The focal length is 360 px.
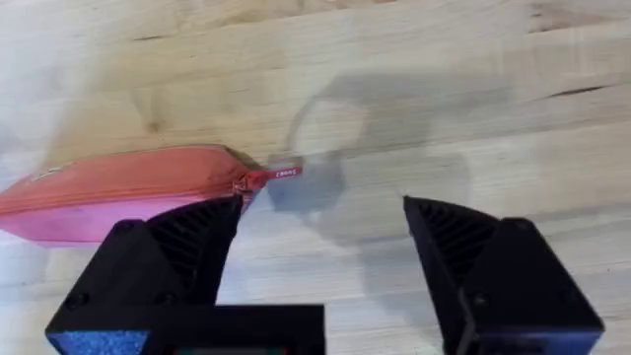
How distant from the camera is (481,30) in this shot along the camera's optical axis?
1.097 feet

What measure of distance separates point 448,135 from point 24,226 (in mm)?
384

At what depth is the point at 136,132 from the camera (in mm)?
358

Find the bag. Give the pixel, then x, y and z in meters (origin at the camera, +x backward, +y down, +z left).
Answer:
(119,192), at (-0.289, 0.017, 0.160)

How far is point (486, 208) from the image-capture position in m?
0.354

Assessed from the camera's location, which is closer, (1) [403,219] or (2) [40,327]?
(1) [403,219]

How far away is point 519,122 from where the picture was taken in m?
0.343

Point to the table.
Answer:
(444,59)

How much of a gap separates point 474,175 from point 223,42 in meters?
0.274

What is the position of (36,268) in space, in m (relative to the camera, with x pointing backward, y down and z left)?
(-0.379, 0.102, 0.298)

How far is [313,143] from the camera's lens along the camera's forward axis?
13.90 inches

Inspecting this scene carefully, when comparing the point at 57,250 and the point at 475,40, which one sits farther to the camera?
the point at 57,250

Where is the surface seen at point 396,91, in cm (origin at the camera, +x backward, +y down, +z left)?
(-34.4, -7.7, -7.4)

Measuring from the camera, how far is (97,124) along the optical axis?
0.359 metres

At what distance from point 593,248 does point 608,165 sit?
0.273 ft

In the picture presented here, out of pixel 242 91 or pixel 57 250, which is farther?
pixel 57 250

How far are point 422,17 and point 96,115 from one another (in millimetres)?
331

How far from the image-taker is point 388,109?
1.137ft

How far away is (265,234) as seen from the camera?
0.366 meters
